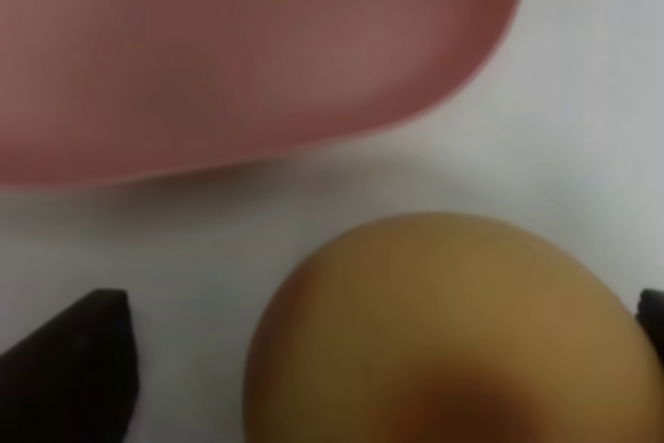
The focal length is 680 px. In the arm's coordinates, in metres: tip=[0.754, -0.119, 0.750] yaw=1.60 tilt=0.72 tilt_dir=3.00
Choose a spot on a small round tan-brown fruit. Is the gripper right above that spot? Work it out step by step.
Small round tan-brown fruit: at (456, 328)
Spot straight below the gripper: (389, 350)
Gap right in the image ≈ 0.001 m
Gap up in the image ≈ 0.000 m
Image right, in the arm's axes = (cos(yaw), sin(yaw)) = (cos(1.60), sin(1.60)) = (-0.029, 1.000)
Image up, in the arm's axes = (-sin(yaw), cos(yaw)) = (-1.000, -0.029)
Move = gap right × image right + gap up × image up = 0.001 × (-0.029, 1.000) + 0.000 × (-1.000, -0.029) = (0.000, 0.001) m
Target = tip + move = (0.754, -0.119) + (0.000, 0.001) = (0.754, -0.118) m
Length of the move = √(0.000² + 0.001²) = 0.001 m
Lined up (within 0.02 m)? 0.001 < 0.02, so yes
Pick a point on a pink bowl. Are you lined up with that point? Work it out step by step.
Pink bowl: at (228, 32)
Spot straight below the gripper: (389, 350)
Gap right in the image ≈ -0.031 m
Gap up in the image ≈ 0.060 m
Image right, in the arm's axes = (cos(yaw), sin(yaw)) = (cos(1.60), sin(1.60)) = (-0.029, 1.000)
Image up, in the arm's axes = (-sin(yaw), cos(yaw)) = (-1.000, -0.029)
Move = gap right × image right + gap up × image up = -0.031 × (-0.029, 1.000) + 0.060 × (-1.000, -0.029) = (-0.059, -0.033) m
Target = tip + move = (0.754, -0.119) + (-0.059, -0.033) = (0.695, -0.152) m
Length of the move = √((-0.059)² + (-0.033)²) = 0.068 m
Lined up (within 0.02 m)? 0.068 ≥ 0.02, so no
